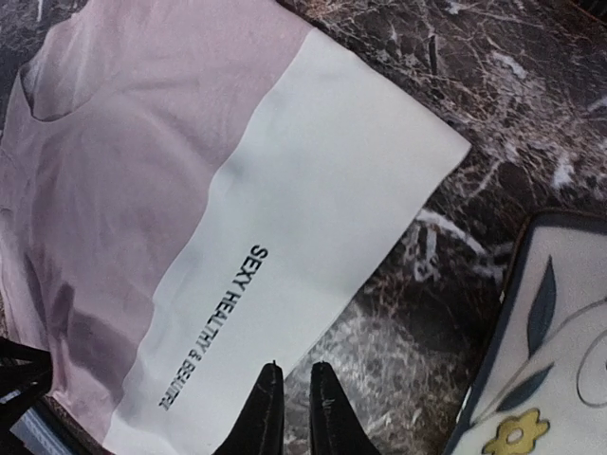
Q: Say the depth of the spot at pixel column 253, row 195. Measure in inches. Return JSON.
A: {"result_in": 5.2}
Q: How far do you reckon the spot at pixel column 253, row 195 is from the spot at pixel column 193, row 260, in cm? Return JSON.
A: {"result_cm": 4.3}
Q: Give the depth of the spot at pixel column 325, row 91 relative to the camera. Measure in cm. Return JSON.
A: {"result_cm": 11.9}
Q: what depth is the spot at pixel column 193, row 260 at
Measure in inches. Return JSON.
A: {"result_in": 5.7}
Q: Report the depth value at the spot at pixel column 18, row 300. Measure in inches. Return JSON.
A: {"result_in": 8.3}
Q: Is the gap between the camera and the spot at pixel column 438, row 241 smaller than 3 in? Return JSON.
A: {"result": false}
